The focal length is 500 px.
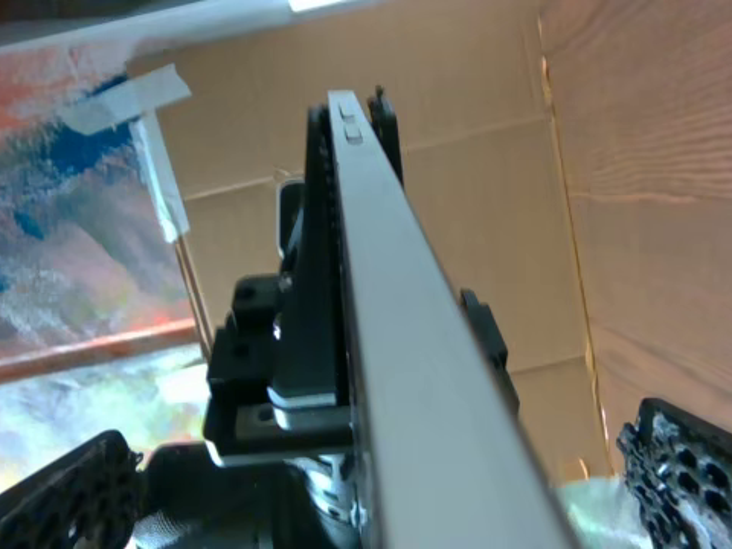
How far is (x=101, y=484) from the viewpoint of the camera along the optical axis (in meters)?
0.086

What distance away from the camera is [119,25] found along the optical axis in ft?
2.231

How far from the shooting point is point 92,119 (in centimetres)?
69.7

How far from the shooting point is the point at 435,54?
2.320ft

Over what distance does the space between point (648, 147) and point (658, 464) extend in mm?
530

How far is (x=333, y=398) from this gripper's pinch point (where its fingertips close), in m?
0.038

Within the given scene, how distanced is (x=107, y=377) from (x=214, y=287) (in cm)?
22.0

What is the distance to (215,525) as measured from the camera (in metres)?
0.199

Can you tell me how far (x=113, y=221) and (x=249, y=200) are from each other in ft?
0.660

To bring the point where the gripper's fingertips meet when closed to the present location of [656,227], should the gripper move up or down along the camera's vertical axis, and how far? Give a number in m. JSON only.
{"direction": "up", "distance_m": 0.085}

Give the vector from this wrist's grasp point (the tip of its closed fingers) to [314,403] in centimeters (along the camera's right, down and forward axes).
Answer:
(-1.4, 0.0, 3.9)

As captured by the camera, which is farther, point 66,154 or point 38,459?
point 38,459

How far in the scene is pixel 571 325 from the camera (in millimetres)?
760

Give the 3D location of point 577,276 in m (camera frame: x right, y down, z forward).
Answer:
(0.322, 0.003, 0.752)

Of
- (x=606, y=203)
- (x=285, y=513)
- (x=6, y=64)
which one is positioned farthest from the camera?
(x=6, y=64)

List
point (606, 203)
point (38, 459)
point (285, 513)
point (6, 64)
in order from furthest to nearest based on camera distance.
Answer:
1. point (38, 459)
2. point (6, 64)
3. point (606, 203)
4. point (285, 513)

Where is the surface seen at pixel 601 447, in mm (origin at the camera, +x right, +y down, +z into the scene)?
(378, 277, 789)

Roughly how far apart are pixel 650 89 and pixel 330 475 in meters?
0.508

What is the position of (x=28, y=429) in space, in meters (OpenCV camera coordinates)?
(-0.522, 0.239, 0.759)

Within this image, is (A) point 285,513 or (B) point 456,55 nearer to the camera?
(A) point 285,513

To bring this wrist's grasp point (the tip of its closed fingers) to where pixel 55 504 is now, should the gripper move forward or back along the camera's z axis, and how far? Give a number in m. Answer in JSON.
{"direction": "back", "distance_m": 0.021}

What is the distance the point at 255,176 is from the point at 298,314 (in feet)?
2.036

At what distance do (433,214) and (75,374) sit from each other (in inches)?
23.38

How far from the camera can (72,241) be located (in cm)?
72.0

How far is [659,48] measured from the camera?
463mm

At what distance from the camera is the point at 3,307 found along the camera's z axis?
2.392ft

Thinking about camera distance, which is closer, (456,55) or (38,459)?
(456,55)
